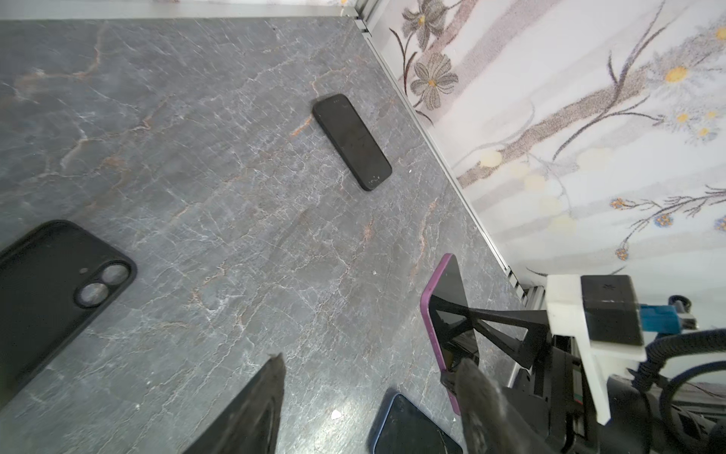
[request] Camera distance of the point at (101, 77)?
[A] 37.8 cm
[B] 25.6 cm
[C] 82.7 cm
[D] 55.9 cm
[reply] [B] 25.6 cm
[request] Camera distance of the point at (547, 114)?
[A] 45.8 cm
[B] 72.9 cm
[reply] [A] 45.8 cm
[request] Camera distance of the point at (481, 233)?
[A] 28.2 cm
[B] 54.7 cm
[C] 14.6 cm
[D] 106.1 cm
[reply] [B] 54.7 cm
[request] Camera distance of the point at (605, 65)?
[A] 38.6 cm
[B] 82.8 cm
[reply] [A] 38.6 cm
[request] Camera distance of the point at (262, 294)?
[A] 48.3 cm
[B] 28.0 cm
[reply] [B] 28.0 cm
